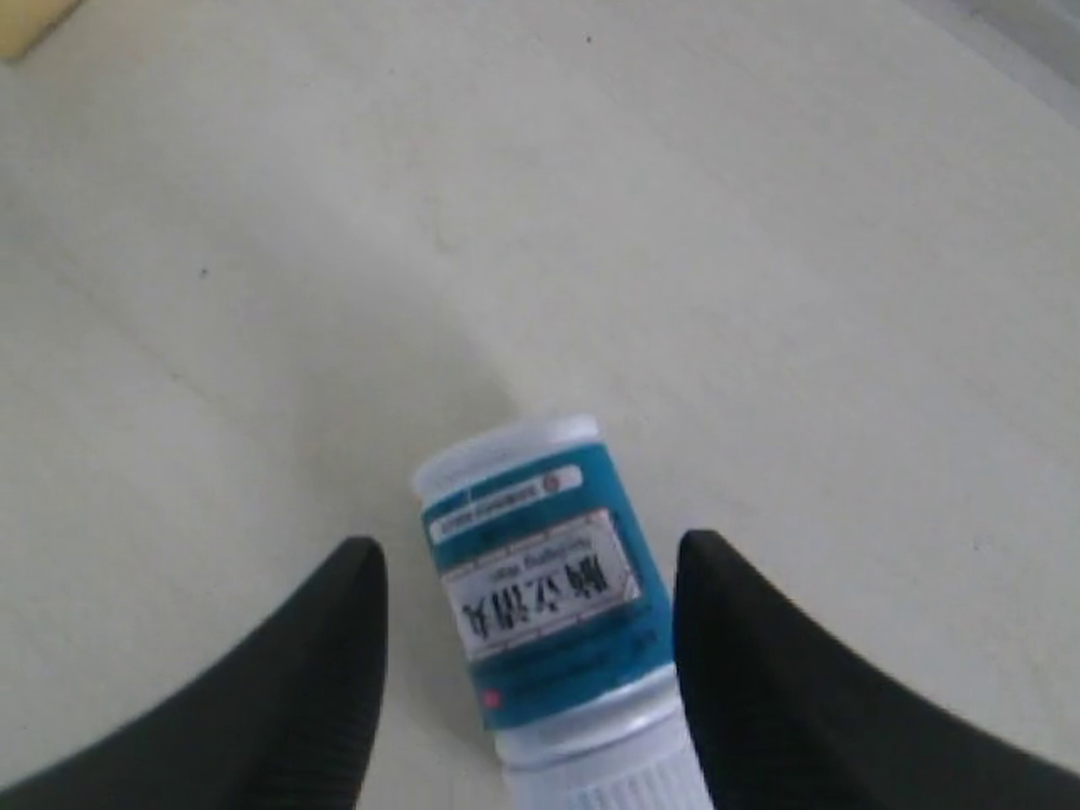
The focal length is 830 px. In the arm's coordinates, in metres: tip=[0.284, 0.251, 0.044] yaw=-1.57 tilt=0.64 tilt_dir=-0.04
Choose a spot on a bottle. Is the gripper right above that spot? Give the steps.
Bottle: pixel (540, 610)
Where the gripper would land: (529, 594)
Gap right in the picture ≈ 0.002 m
Gap up in the picture ≈ -0.002 m
Picture right, in the arm's axes = (cos(yaw), sin(yaw)) = (cos(-1.57), sin(-1.57)) = (0.001, -1.000)
Picture up, in the arm's axes = (-sin(yaw), cos(yaw)) = (1.000, 0.001)
Move = gap right × picture right + gap up × picture up = 0.002 × (0.001, -1.000) + (-0.002) × (1.000, 0.001) = (-0.002, -0.002) m
Goal = tip + move = (0.284, 0.251) + (-0.002, -0.002) = (0.282, 0.249) m
Length of the move = √((-0.002)² + (-0.002)²) = 0.003 m
Lined up (within 0.02 m)? 0.003 < 0.02, so yes
